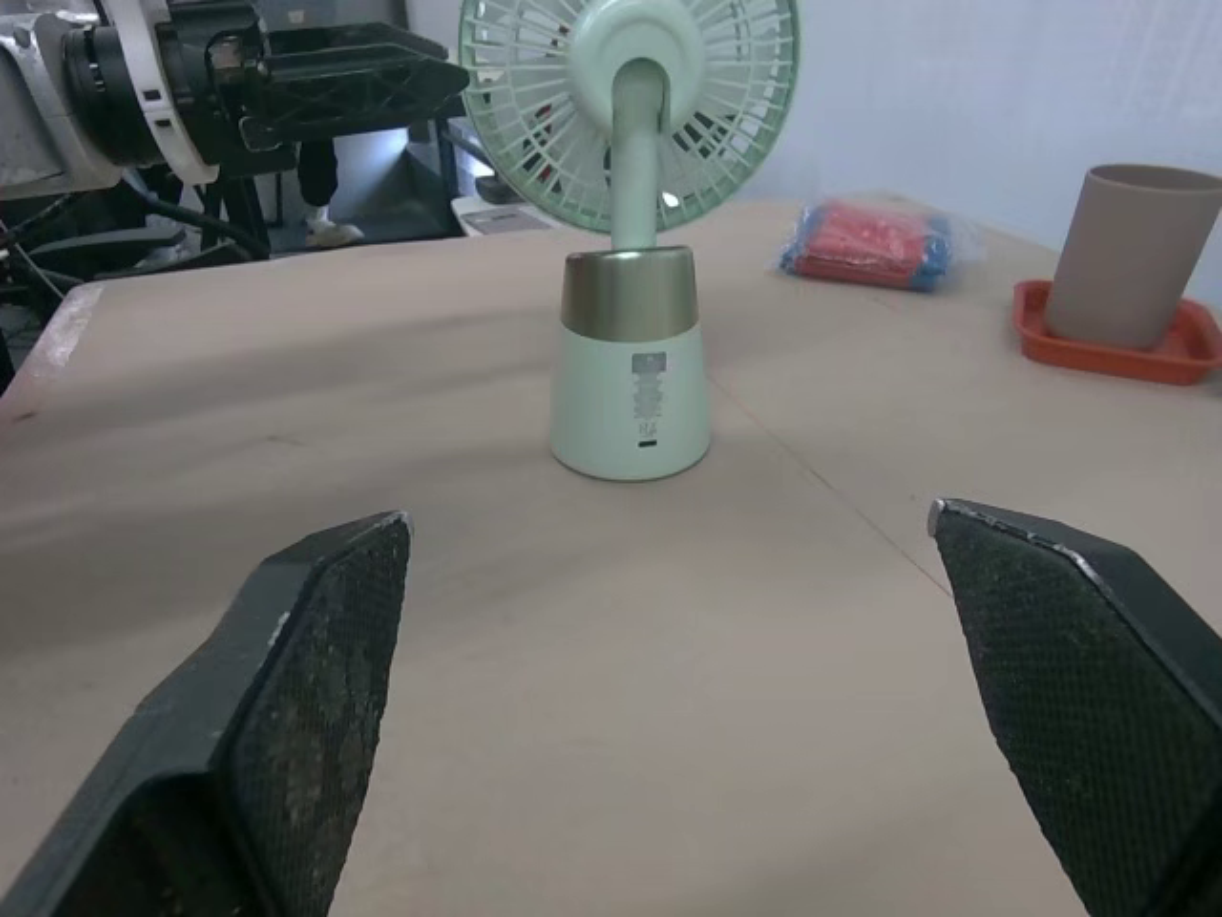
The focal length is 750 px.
If the camera's near clipping plane were pushed steadily outward, which of the red-and-blue packet near (867,243) or the fan would get clipped first?
The fan
If only the right half of the picture were kept, would the brown cup be cropped out?
No
In a depth map coloured red for near and blue for far, would the red-and-blue packet near (867,243) be redder than the fan?
No
If the fan and the red-and-blue packet near (867,243) got mixed up and traded places, where would the red-and-blue packet near (867,243) sit relative to the fan afterward, left or right?
Left
